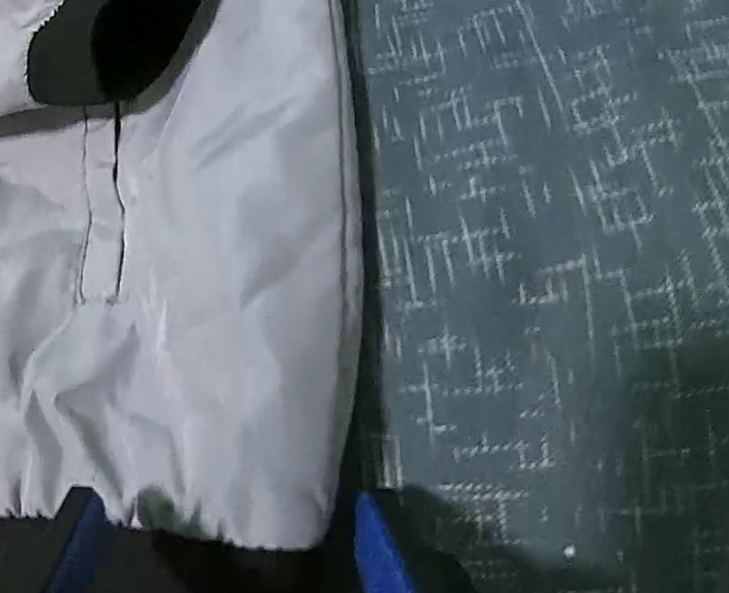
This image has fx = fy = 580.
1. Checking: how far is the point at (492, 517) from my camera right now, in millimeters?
129
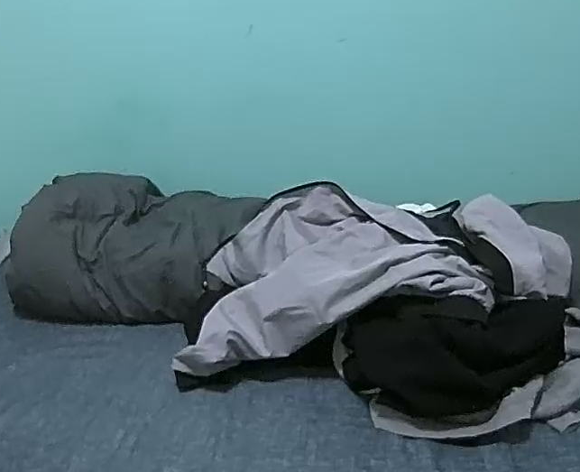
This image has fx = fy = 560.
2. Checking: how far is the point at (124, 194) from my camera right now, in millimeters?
1206
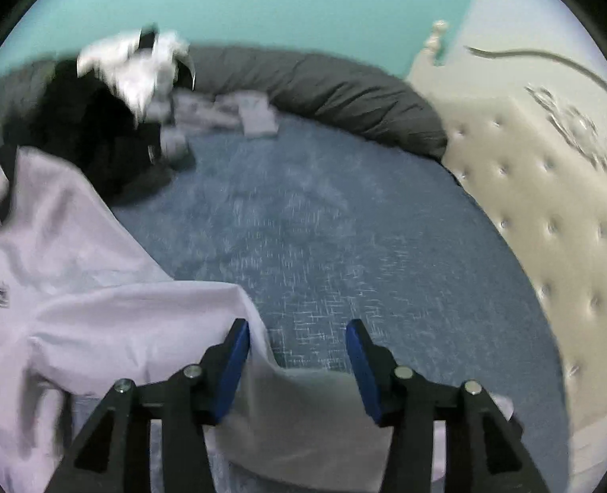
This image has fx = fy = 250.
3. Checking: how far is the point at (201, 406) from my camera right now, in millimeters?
60
